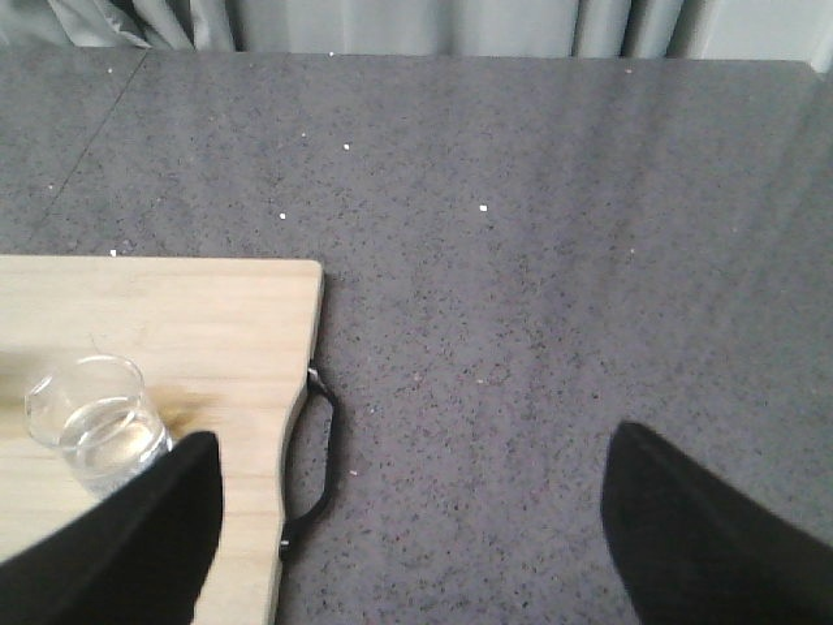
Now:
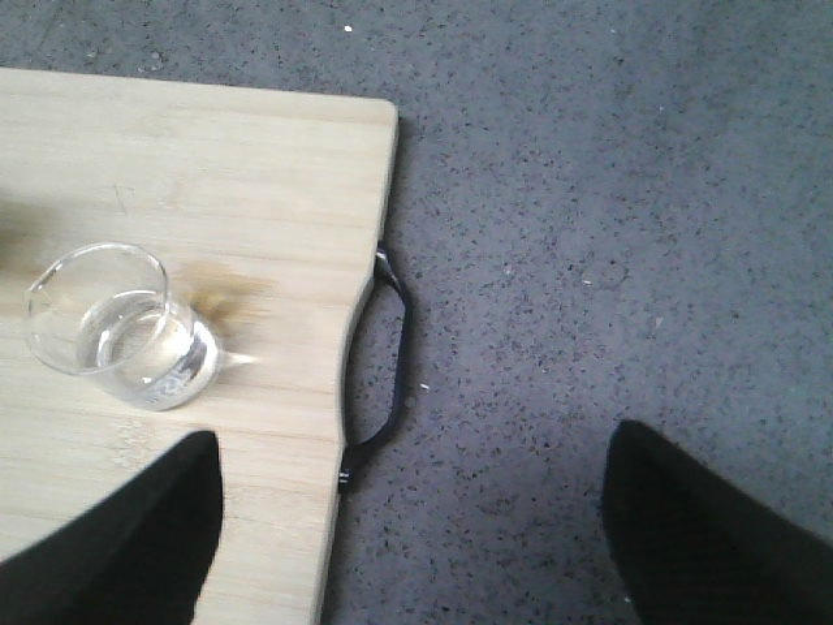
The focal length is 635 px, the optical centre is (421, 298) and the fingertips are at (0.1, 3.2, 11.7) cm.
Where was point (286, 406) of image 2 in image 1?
[234, 491]
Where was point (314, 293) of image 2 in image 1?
[256, 401]
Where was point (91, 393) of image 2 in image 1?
[65, 494]
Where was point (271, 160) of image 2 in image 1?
[221, 307]
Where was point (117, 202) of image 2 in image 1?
[92, 346]
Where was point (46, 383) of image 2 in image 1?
[25, 491]
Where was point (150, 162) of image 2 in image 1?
[120, 315]
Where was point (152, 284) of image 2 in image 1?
[129, 390]
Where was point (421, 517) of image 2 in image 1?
[353, 577]
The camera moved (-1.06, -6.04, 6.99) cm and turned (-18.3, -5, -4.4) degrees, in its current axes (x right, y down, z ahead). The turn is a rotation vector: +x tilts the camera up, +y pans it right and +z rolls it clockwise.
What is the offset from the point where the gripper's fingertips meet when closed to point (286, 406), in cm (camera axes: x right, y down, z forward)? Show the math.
In image 1: (234, 491)
Lens distortion: small
With the camera's turn undone = (234, 491) rotated by (18.3, 5, 4.4) degrees = (294, 269)
Disparity in y = 269 - 406 = -137 px
Pixels from centre = 269 - 298 = -29 px
Depth = (focal length * move down - pixels from centre * move ahead) / disparity = (635 * (-6.04) - (-29) * 6.99) / (-137) = (-3835.4 - (-202.71)) / (-137) = -3632.69 / (-137) = 26.5 cm
Right of the camera = (x - centre x) * depth / focal length = (286 - 421) * 26.5 / 635 = -5.6 cm
Down from the camera = (y - centre y) * depth / focal length = (406 - 298) * 26.5 / 635 = 4.5 cm
Offset = (right, down, depth) - fingertips = (-5.6, 4.5, 26.5) - (0.1, 3.2, 11.7) = (-5.7, 1.3, 14.8) cm
Would closing now pinch that exact spot? no
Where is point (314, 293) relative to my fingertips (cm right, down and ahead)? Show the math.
In image 1: (256, 401)
Lens distortion: small
With the camera's turn undone = (256, 401) rotated by (18.3, 5, 4.4) degrees = (315, 186)
Disparity in y = 186 - 293 = -107 px
Pixels from centre = 186 - 298 = -112 px
Depth = (focal length * move down - pixels from centre * move ahead) / disparity = (635 * (-6.04) - (-112) * 6.99) / (-107) = (-3835.4 - (-782.88)) / (-107) = -3052.52 / (-107) = 28.5 cm
Right of the camera = (x - centre x) * depth / focal length = (314 - 421) * 28.5 / 635 = -4.8 cm
Down from the camera = (y - centre y) * depth / focal length = (293 - 298) * 28.5 / 635 = -0.2 cm
Offset = (right, down, depth) - fingertips = (-4.8, -0.2, 28.5) - (0.1, 3.2, 11.7) = (-4.9, -3.4, 16.8) cm
Would closing now pinch that exact spot? no
